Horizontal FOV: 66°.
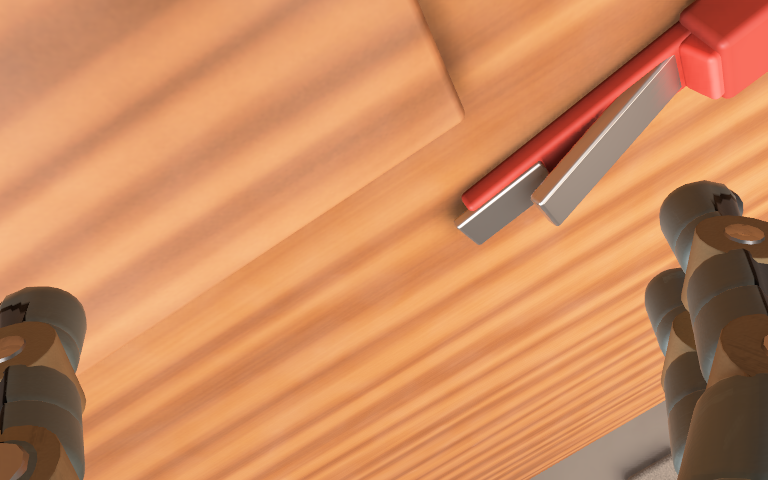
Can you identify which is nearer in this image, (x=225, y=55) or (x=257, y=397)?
(x=225, y=55)

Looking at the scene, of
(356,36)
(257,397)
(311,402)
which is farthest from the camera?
(311,402)

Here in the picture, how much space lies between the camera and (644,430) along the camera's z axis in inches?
95.56

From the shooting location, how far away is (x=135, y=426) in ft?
1.045

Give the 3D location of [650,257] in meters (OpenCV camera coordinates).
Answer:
(0.205, 0.013, 0.455)

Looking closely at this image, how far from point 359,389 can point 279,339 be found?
0.374 feet

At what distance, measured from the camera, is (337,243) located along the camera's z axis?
272 mm

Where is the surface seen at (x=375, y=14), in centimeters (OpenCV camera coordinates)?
(-0.2, -6.6, 17.3)

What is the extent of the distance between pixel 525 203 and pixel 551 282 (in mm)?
137

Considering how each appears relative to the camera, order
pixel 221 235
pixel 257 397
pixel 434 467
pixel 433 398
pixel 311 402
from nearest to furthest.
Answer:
pixel 221 235, pixel 257 397, pixel 311 402, pixel 433 398, pixel 434 467

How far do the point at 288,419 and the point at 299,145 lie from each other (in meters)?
0.252

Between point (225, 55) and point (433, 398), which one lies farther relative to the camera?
point (433, 398)

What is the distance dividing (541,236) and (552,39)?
0.146 meters

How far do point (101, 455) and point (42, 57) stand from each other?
0.257m

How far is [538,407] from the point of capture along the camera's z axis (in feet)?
2.152

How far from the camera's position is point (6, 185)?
6.45 inches

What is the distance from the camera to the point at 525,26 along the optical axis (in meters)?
0.221

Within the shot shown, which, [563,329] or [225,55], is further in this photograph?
[563,329]

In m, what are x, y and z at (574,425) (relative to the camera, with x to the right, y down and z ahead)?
(0.263, 0.256, 0.814)

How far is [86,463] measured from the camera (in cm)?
32.6

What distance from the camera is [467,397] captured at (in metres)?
0.523

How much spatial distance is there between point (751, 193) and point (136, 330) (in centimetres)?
43.5

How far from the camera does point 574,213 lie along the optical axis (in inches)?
13.73
